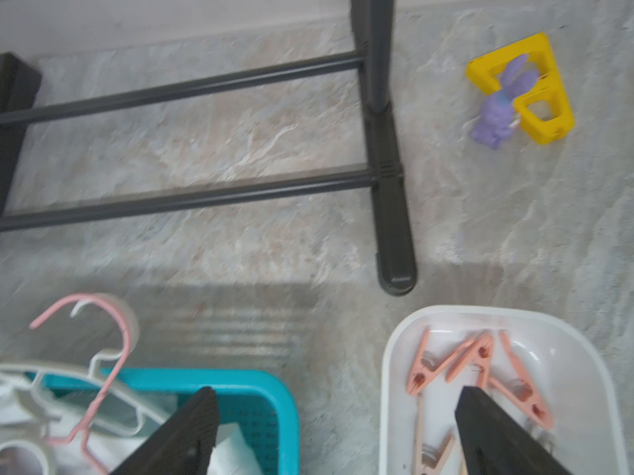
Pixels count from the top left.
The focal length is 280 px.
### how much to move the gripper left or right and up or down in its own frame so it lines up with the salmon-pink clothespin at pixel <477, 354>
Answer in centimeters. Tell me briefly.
Go 13.0 centimeters to the right and 12.3 centimeters down.

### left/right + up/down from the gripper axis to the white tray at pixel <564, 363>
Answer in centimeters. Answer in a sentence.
It's 19.1 centimeters to the right and 10.7 centimeters down in the gripper's frame.

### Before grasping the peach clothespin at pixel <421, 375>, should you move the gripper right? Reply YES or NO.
YES

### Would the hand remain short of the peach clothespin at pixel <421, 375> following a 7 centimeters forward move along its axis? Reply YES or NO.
YES

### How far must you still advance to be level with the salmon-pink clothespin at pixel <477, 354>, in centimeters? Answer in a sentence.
The axial distance from the jaws to the salmon-pink clothespin at pixel <477, 354> is 13.0 centimeters.

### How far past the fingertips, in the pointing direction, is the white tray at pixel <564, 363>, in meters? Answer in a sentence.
In the pointing direction, the distance still to close between the jaws and the white tray at pixel <564, 363> is 0.108 meters.

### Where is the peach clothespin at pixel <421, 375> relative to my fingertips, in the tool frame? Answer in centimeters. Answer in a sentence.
Move the gripper 8.0 centimeters to the right, 14.6 centimeters down and 12.7 centimeters forward.

